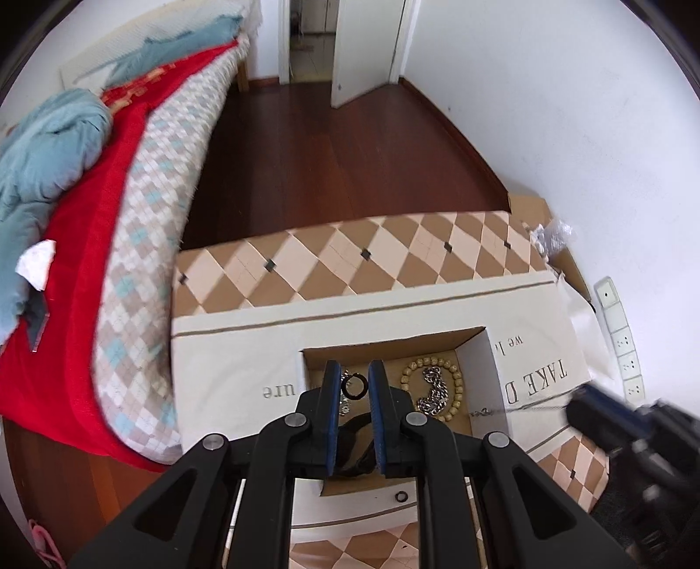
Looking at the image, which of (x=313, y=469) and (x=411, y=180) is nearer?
(x=313, y=469)

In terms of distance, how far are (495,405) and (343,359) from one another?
157 millimetres

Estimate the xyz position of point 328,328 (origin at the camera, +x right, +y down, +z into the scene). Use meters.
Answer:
(-0.026, 0.035, 0.295)

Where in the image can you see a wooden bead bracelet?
(433, 385)

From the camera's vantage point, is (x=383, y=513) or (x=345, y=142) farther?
(x=345, y=142)

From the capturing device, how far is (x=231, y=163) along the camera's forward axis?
1046mm

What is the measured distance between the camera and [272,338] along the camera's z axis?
0.283m

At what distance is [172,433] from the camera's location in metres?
0.256

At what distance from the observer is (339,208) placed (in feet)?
3.177

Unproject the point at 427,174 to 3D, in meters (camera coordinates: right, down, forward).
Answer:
(0.352, -0.570, 1.128)

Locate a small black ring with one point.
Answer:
(353, 386)

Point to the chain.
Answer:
[525, 408]

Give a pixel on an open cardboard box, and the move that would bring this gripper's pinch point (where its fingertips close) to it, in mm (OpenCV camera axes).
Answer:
[490,368], offset (134, 34, 98)

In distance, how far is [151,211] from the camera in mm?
334

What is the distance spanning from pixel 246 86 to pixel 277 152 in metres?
1.019

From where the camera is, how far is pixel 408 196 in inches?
41.07

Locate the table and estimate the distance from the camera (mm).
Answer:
(350, 263), 333 mm

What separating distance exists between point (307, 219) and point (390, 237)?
2.121 feet

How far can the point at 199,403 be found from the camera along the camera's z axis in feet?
0.792

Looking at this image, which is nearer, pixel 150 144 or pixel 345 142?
pixel 150 144

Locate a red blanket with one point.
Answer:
(88,263)

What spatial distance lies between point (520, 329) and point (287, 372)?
30.8cm

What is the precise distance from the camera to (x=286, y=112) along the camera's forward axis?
128.3 cm
